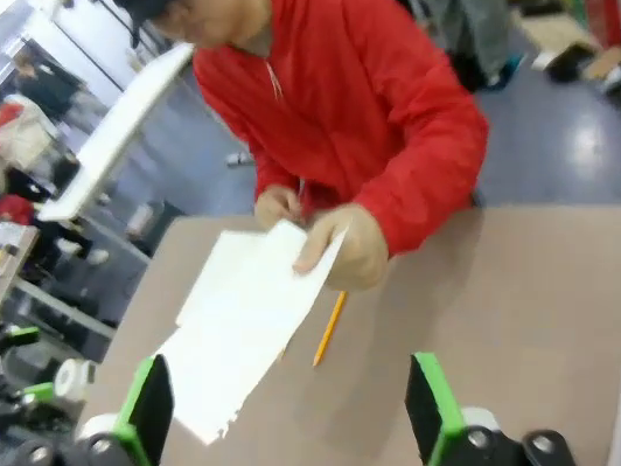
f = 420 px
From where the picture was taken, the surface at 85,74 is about 14.3 ft away.
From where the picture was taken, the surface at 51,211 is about 6.0 ft away.
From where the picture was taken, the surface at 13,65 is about 11.9 ft away.
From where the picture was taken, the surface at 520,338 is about 1.4 ft away.
